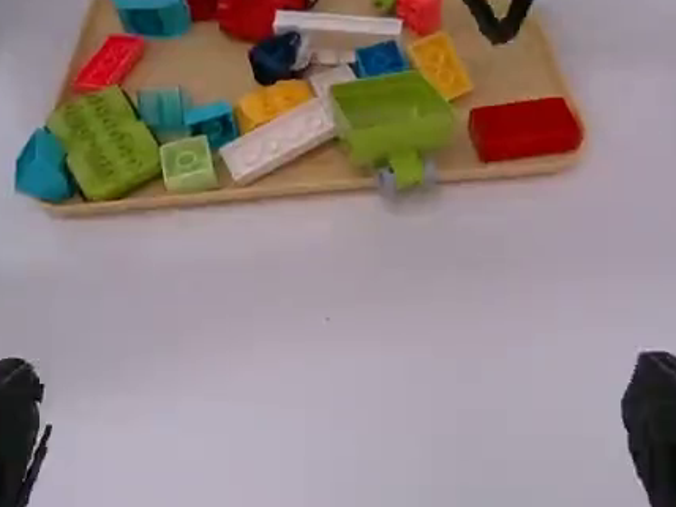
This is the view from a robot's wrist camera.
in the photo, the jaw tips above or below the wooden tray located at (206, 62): below
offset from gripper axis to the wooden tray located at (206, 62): left 10.5 cm, down 7.4 cm
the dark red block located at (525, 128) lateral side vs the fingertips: right
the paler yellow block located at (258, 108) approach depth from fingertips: 34.0 cm
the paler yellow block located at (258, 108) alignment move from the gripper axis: left 5.4 cm, down 8.3 cm
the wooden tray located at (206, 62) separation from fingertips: 43.9 cm
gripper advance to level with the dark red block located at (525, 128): 30.2 cm
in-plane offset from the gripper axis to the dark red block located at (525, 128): right 12.3 cm, down 8.2 cm
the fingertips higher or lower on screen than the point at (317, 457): higher
